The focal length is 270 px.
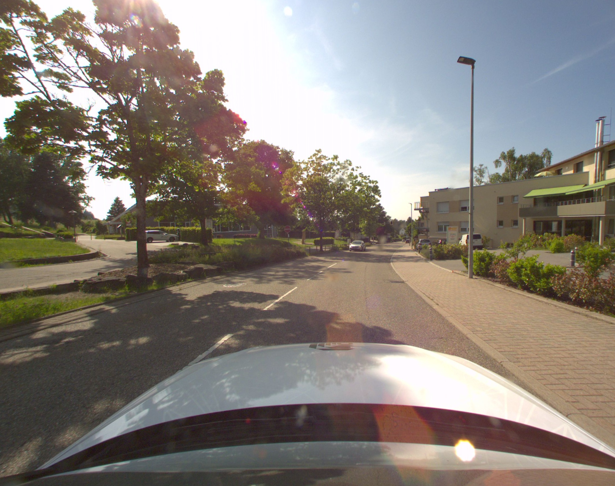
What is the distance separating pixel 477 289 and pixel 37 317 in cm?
1033

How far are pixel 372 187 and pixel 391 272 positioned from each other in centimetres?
3728

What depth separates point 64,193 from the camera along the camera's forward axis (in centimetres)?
8064

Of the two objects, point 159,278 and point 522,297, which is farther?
point 159,278

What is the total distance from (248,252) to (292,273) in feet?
11.6

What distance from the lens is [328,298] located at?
7027 mm

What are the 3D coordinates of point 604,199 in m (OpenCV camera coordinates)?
(27.19, -3.96, 22.28)

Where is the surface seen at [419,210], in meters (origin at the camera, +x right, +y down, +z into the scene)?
(18.99, -5.37, 43.37)

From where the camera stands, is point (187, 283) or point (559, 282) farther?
point (187, 283)

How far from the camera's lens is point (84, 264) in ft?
54.4

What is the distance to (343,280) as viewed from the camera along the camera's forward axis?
10268 mm

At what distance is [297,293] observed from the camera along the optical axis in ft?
25.7

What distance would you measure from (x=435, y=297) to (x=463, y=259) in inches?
225

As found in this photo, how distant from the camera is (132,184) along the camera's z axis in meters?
11.8

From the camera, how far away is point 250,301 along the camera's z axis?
698 cm

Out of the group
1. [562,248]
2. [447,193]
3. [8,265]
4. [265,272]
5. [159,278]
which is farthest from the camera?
[447,193]

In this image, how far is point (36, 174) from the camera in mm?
76947

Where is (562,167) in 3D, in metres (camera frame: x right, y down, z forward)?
(30.00, -8.78, 28.99)

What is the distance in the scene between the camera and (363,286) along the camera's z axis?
872 cm

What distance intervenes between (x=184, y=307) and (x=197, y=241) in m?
32.2

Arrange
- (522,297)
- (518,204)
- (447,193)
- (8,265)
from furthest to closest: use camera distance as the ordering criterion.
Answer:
(447,193), (518,204), (8,265), (522,297)

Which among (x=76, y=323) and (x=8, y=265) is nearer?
(x=76, y=323)

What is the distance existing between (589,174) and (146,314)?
37174mm
